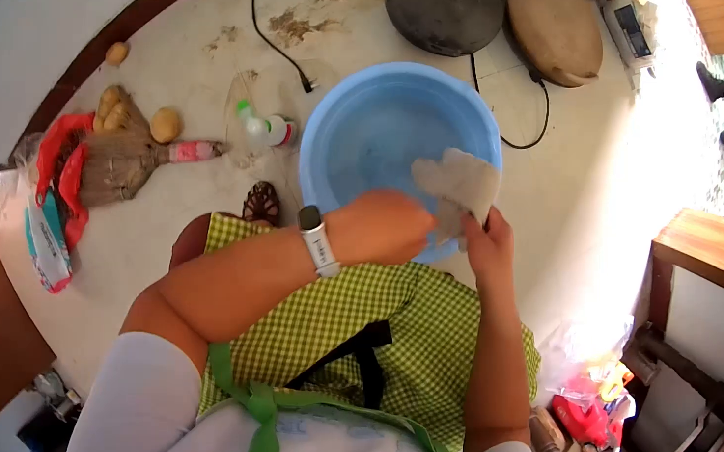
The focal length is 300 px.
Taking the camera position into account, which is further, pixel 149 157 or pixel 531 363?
pixel 149 157

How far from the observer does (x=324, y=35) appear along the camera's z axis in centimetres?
61.9

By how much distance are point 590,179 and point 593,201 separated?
0.221ft

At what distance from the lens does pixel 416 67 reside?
0.469 meters

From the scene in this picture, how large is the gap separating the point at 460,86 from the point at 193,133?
0.645m

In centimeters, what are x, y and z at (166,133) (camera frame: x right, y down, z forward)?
(-49.4, -22.6, 62.0)

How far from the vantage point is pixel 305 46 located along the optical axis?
624 millimetres

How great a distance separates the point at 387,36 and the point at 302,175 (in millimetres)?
408

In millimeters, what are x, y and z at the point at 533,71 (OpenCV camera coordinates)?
(435, -383, 599)

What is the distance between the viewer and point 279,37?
61.4 cm

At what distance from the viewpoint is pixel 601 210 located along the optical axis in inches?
27.96

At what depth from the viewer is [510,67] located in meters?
0.640

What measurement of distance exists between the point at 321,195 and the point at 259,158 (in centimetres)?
22.7

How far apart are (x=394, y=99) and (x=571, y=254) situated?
27.75 inches

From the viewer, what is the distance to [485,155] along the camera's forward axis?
559 mm

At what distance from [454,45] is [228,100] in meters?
0.575

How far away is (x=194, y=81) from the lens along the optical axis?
2.098 feet

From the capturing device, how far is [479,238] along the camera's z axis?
327mm

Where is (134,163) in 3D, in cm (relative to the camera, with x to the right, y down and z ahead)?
(-62.2, -16.0, 64.3)
